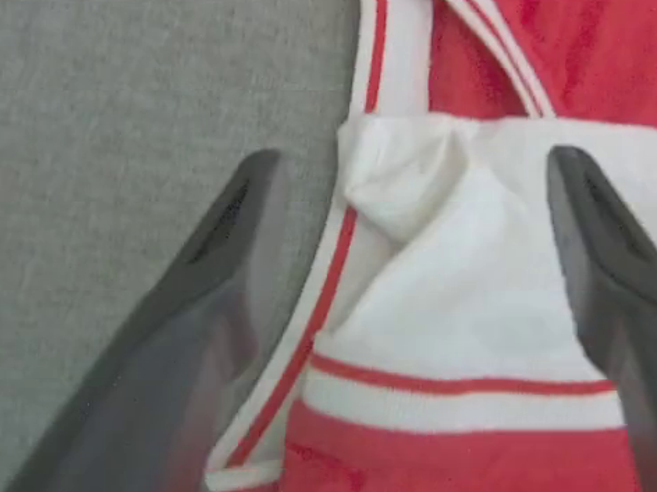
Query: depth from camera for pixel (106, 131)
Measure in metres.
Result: 0.179 m
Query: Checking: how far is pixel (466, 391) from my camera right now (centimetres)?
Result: 17.7 cm
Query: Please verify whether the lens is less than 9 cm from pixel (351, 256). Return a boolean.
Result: False
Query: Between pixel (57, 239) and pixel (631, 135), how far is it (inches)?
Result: 6.4 in
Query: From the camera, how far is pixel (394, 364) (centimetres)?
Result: 17.4 cm
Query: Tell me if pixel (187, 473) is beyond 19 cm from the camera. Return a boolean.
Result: False
